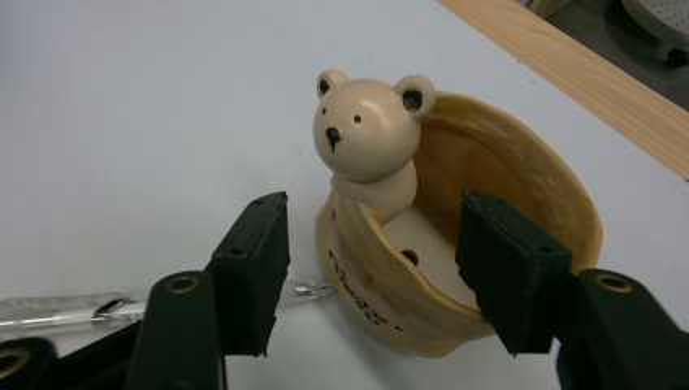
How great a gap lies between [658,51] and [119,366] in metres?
1.777

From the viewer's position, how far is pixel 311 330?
0.152 metres

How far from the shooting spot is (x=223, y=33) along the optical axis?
9.54 inches

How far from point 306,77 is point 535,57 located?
0.638 ft

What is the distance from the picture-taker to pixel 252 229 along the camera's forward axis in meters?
0.080

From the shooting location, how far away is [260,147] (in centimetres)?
19.8

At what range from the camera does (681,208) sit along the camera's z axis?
0.199 meters

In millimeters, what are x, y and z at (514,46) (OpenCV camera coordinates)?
(142, -124, 292)

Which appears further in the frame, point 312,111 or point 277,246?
point 312,111

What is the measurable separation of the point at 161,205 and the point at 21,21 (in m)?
0.180

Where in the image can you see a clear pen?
[65,311]

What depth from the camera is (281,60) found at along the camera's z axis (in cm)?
23.3

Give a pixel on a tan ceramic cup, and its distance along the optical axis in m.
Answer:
(520, 163), 0.121 m

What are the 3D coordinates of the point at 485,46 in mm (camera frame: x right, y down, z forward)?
(103, -108, 256)

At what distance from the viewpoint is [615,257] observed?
0.181 meters

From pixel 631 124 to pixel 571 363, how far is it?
0.893 feet

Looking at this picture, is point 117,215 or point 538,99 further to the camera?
point 538,99

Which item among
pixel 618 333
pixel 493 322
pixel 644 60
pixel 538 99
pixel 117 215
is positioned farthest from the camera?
pixel 644 60

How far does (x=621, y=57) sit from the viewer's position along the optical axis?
1241 mm
